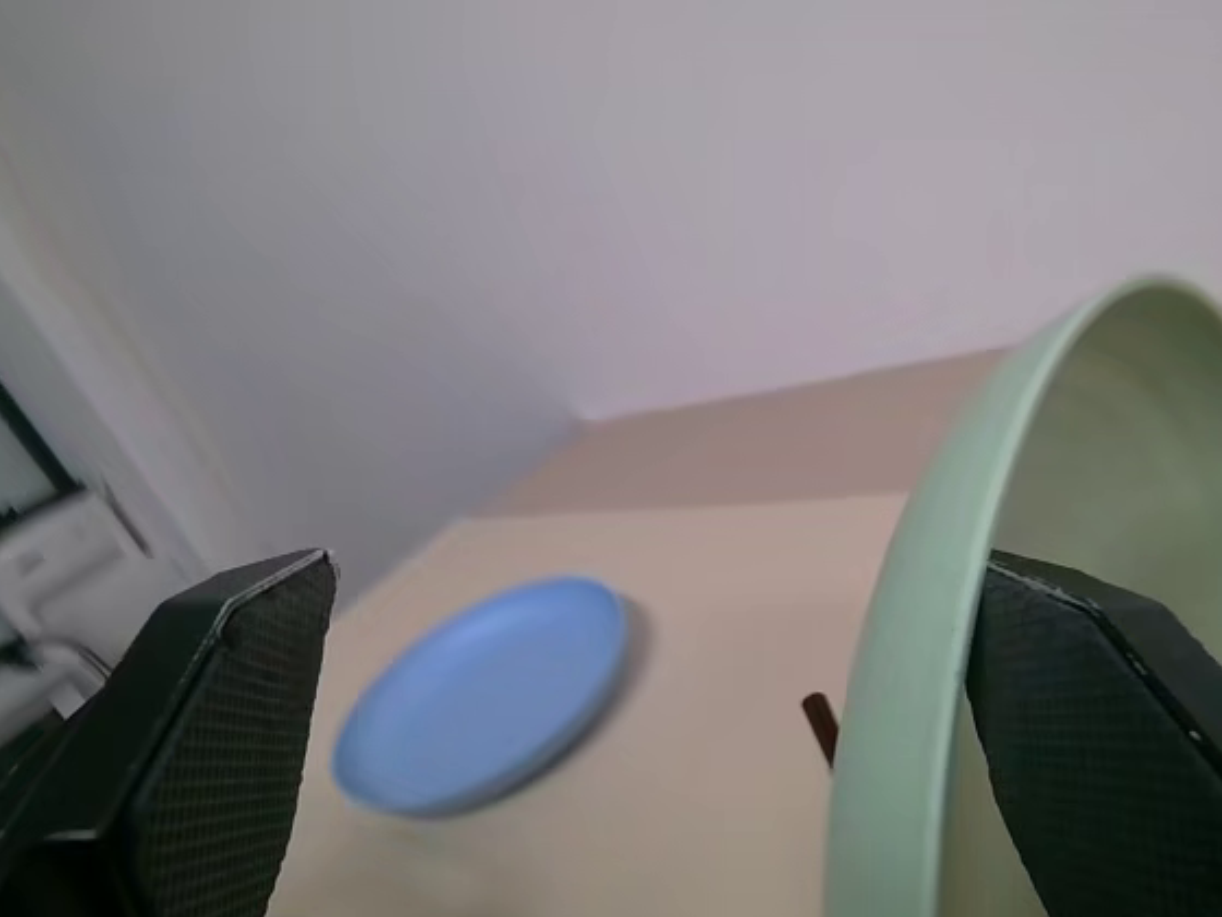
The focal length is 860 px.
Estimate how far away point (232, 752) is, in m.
0.071
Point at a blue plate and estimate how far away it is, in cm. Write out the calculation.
Position in the image: (420, 730)
Endpoints: (352, 796), (622, 603)
Span in pixels = sqrt((622 - 352)^2 + (796 - 603)^2) = 332 px
True span: about 18.6 cm
Depth = focal length * true span / span in pixels = 860 * 18.6 / 332 = 48.2 cm
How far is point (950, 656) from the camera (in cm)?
8.5
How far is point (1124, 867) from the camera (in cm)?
6.9
